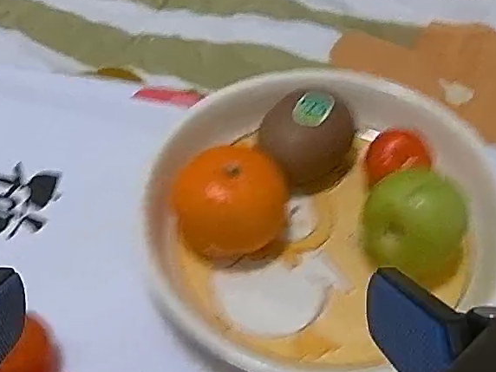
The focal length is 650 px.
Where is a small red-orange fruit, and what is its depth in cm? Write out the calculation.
Location: (396, 153)
Opposite edges: (364, 163), (425, 142)
Apparent span = √((425 - 364)² + (163 - 142)²) = 65 px
Real span ≈ 3.5 cm
Distance from the camera = focal length · real span / apparent span = 650 · 3.5 / 65 = 35.0 cm
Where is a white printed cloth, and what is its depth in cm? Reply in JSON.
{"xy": [95, 286], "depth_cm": 32.2}
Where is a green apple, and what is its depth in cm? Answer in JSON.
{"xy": [416, 218], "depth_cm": 28.5}
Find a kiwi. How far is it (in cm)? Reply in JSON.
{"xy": [305, 132], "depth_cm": 33.6}
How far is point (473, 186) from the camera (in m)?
0.33
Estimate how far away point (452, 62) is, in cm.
68.7
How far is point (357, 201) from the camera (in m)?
0.35
